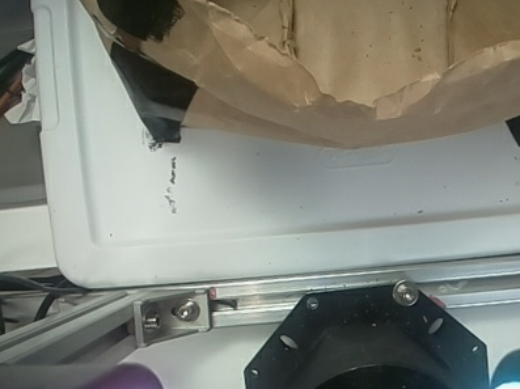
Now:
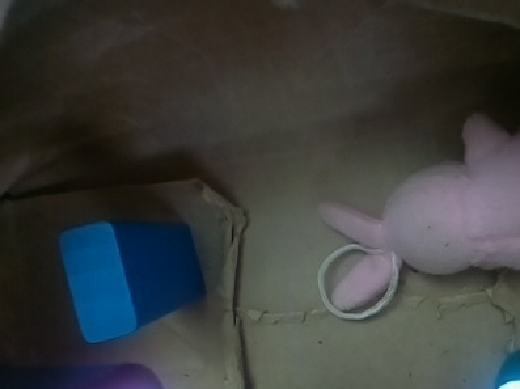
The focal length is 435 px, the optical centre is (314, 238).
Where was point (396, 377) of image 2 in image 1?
[380, 16]
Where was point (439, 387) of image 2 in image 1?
[405, 24]
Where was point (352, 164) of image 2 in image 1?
out of view
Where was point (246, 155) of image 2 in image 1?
out of view
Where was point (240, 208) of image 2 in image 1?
out of view
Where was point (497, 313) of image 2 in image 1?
out of view
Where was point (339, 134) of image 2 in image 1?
out of view
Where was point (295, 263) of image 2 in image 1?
out of view
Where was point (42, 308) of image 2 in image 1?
out of view
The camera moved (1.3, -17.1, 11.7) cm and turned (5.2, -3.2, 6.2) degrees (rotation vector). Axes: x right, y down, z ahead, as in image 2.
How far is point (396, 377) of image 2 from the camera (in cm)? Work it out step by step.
Match in image 1: (380, 16)
Lens distortion: small
Corrected for the turn = (380, 16) rotated by (-5.2, 3.2, -6.2) degrees = (380, 55)
Parallax in y = 55 - 377 = -322 px
Pixels from centre = 55 - 238 = -183 px
Depth = (focal length * move down - pixels from centre * move ahead) / parallax = (435 * (-17.1) - (-183) * 11.7) / (-322) = (-7438.5 - (-2141.1)) / (-322) = -5297.4 / (-322) = 16.5 cm
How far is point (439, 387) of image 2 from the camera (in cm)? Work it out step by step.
Match in image 1: (405, 24)
Lens distortion: small
Corrected for the turn = (405, 24) rotated by (-5.2, 3.2, -6.2) degrees = (405, 59)
Parallax in y = 59 - 387 = -328 px
Pixels from centre = 59 - 238 = -179 px
Depth = (focal length * move down - pixels from centre * move ahead) / parallax = (435 * (-17.1) - (-179) * 11.7) / (-328) = (-7438.5 - (-2094.3)) / (-328) = -5344.2 / (-328) = 16.3 cm
